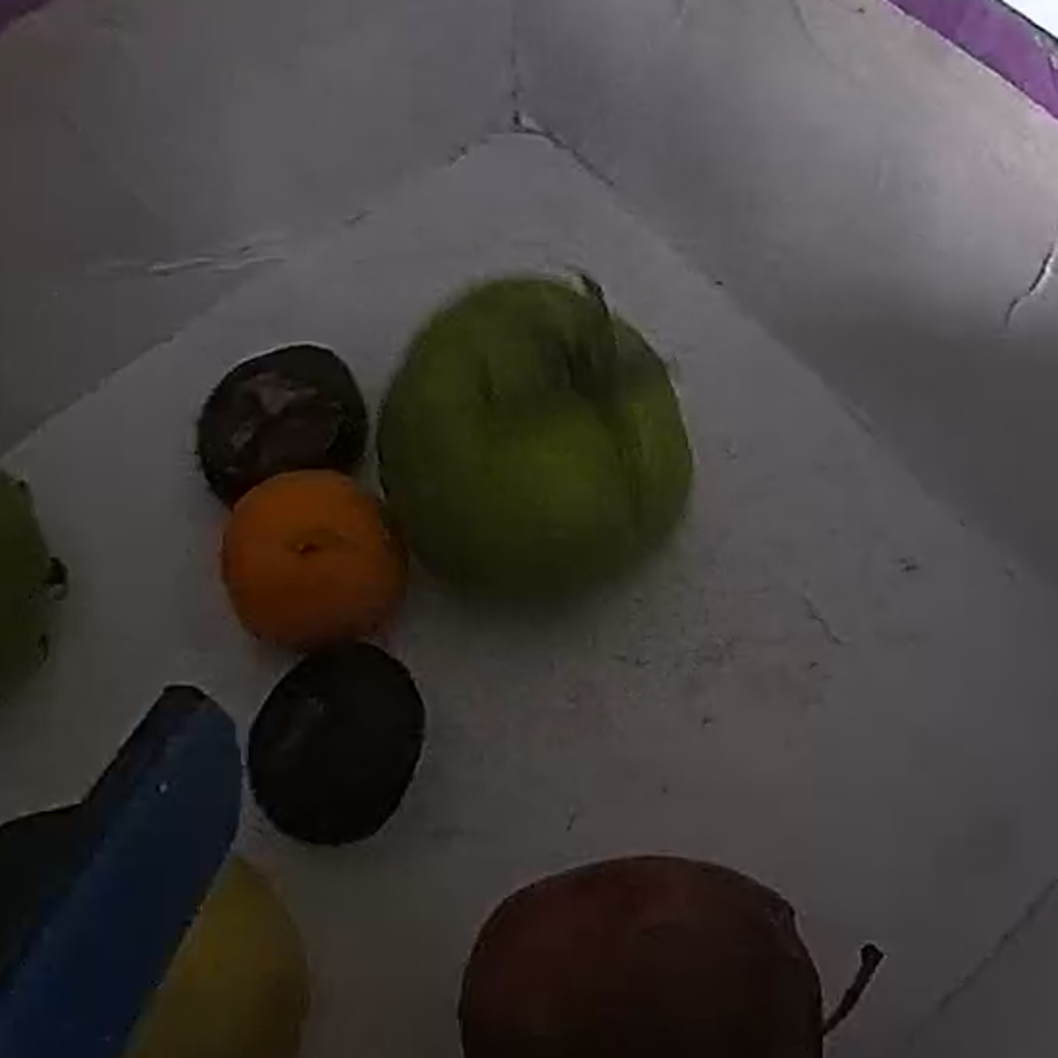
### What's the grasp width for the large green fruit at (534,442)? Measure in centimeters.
6.0

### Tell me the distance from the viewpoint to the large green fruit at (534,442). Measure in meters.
0.216

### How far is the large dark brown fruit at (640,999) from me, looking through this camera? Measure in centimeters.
16.2

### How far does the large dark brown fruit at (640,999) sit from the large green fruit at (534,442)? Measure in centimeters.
10.0

